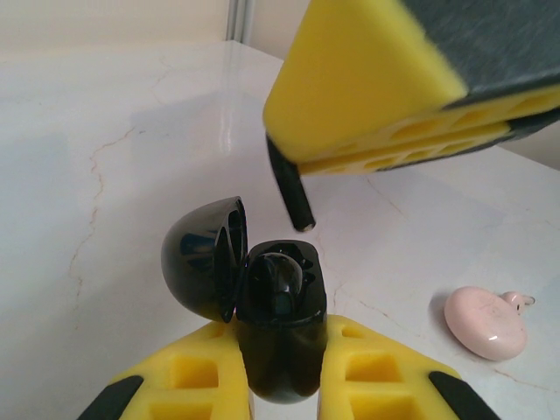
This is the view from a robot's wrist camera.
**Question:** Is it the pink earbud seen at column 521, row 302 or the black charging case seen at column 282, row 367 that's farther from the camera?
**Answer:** pink earbud

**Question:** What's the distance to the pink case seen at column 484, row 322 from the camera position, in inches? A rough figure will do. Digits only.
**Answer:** 8

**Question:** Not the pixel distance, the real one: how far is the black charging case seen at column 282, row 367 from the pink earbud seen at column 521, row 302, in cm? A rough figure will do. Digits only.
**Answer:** 25

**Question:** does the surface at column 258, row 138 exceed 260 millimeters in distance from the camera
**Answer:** Yes.

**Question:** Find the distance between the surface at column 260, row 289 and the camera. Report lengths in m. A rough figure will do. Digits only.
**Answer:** 0.08

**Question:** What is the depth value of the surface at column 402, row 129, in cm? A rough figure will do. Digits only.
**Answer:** 7

